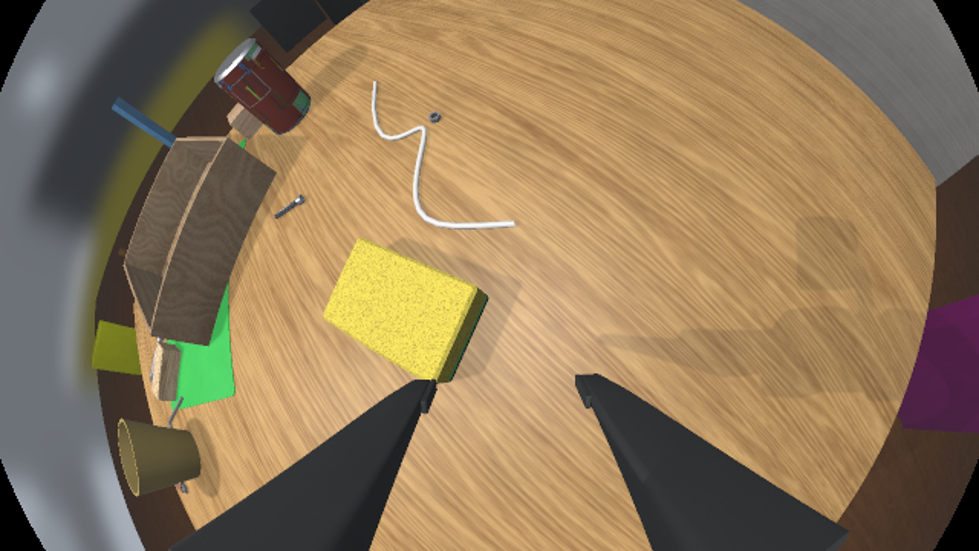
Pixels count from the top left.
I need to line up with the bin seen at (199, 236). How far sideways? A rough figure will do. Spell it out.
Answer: left by thirty centimetres
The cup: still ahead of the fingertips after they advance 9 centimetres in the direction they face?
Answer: no
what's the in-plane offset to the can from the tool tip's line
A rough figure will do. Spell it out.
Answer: left by twenty-six centimetres, then up by twenty-two centimetres
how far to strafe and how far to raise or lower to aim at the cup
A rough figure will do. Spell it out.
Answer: left by thirty-seven centimetres, then down by seventeen centimetres
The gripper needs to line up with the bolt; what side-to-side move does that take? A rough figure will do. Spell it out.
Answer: left by twenty centimetres
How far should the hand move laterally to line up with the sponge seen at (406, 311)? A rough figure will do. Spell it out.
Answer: left by six centimetres
